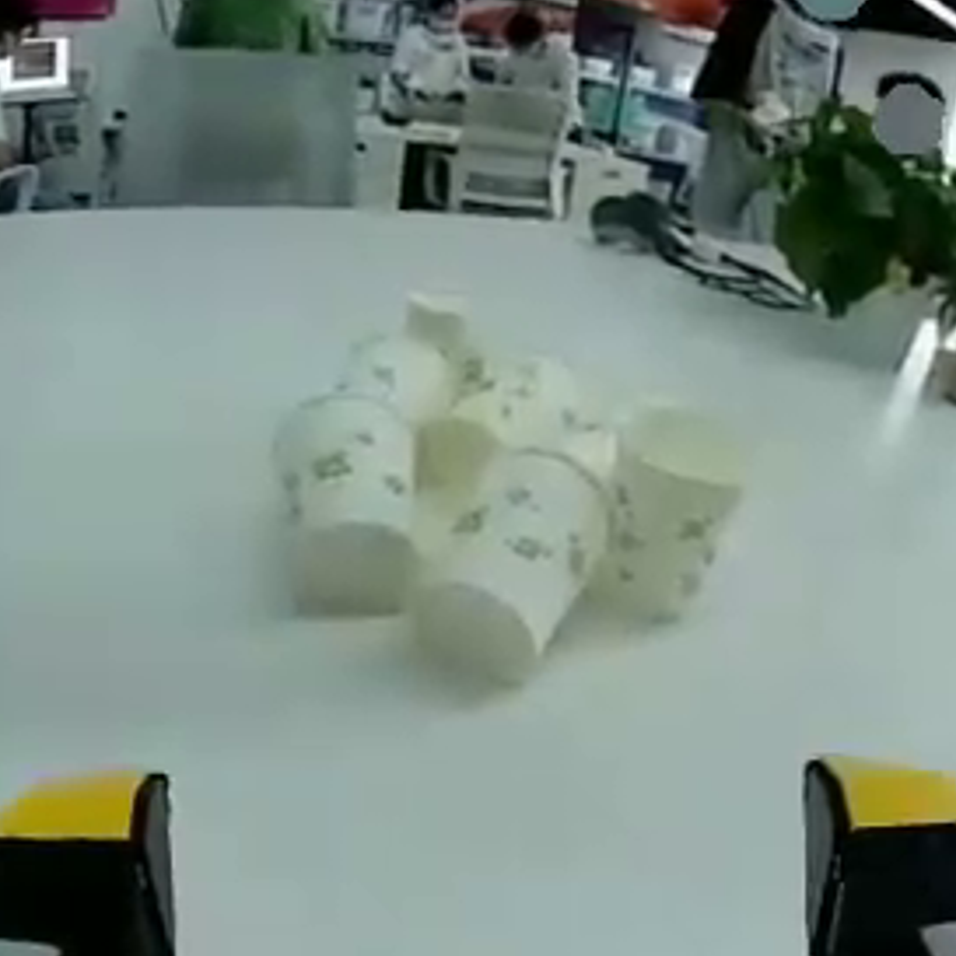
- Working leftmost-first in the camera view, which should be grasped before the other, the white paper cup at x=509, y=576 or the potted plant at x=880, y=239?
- the white paper cup
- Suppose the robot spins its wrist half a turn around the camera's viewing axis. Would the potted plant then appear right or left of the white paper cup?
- left
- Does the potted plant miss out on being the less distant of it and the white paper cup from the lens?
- yes
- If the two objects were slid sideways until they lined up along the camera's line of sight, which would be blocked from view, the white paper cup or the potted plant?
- the potted plant
